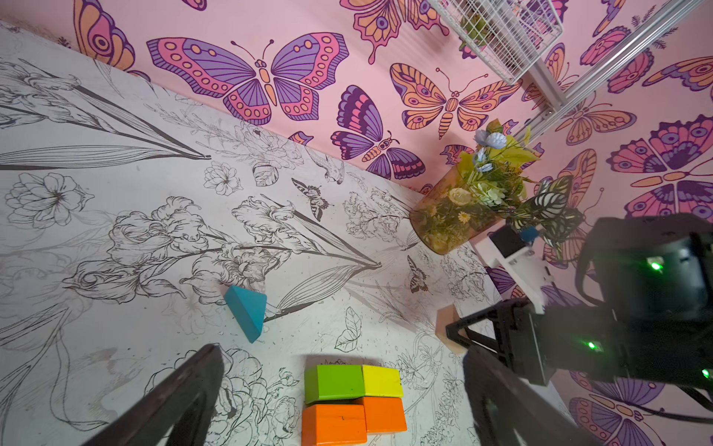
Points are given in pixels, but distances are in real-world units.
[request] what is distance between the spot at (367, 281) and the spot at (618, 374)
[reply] ~29.5 cm
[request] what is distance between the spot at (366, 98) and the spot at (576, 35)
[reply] ~50.2 cm
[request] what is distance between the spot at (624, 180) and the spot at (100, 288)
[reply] ~96.2 cm
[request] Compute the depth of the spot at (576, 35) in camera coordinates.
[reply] ~57.3 cm
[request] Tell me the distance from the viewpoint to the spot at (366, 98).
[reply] ~56.8 cm
